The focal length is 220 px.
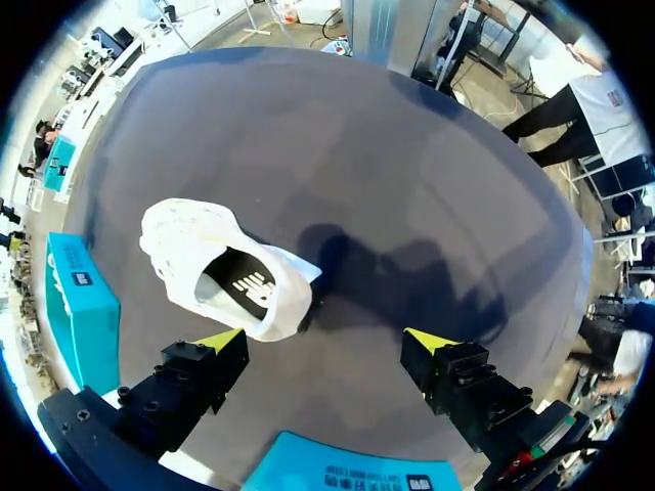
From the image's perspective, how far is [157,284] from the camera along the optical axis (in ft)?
0.945

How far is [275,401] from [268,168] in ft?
1.137

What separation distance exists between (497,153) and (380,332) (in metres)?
0.362

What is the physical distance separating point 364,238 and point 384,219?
1.43 inches

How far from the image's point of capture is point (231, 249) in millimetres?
246

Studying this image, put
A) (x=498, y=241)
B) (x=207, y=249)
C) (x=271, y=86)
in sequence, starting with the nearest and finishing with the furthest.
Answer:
(x=207, y=249) → (x=498, y=241) → (x=271, y=86)

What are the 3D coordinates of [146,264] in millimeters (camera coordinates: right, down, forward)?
(-323, 25, 292)

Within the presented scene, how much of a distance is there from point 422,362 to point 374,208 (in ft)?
0.711

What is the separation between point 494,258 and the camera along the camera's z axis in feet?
0.838

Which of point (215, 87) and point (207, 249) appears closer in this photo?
point (207, 249)

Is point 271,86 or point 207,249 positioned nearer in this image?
point 207,249

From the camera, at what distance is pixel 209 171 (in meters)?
0.291

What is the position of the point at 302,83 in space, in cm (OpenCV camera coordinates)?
(-4.0, -28.8, 29.0)

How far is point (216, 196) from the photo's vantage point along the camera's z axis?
0.288m

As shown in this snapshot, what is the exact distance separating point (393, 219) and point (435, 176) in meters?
0.095

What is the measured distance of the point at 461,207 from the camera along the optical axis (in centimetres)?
26.3

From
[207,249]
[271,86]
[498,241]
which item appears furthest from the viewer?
[271,86]

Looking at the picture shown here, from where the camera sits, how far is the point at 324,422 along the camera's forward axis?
0.846 feet

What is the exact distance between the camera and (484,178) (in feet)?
0.861

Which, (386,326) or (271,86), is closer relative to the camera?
(386,326)

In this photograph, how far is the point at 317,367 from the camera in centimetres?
26.4

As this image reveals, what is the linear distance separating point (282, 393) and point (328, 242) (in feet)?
0.755

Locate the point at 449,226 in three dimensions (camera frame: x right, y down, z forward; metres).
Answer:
(0.171, -0.033, 0.263)
